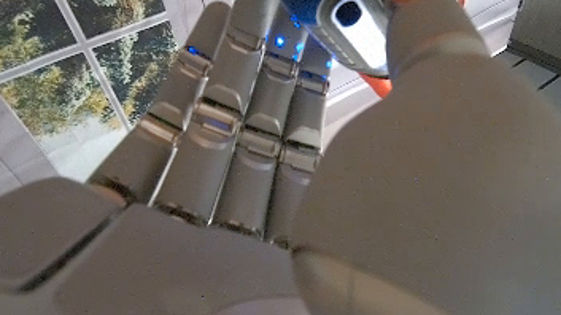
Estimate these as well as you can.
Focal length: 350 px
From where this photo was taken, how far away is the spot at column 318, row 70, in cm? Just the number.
13.3
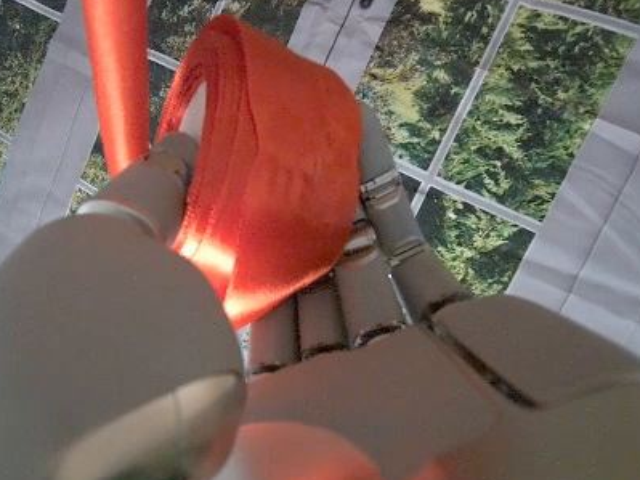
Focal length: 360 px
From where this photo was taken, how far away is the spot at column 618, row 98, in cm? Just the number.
40.8
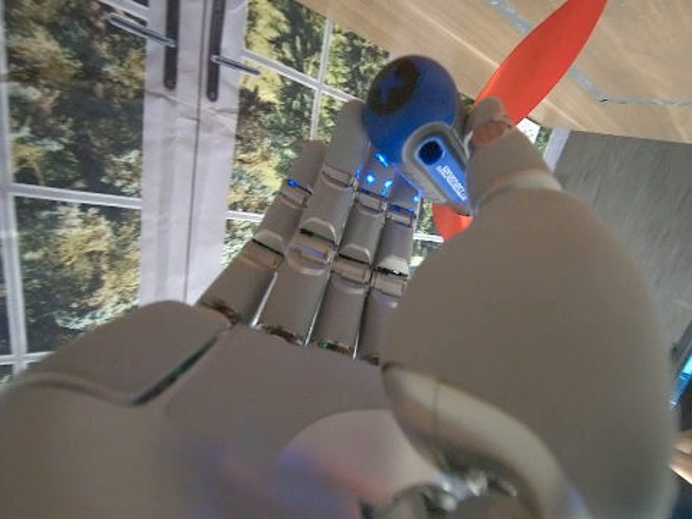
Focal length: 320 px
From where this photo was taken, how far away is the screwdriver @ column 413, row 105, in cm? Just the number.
10.1
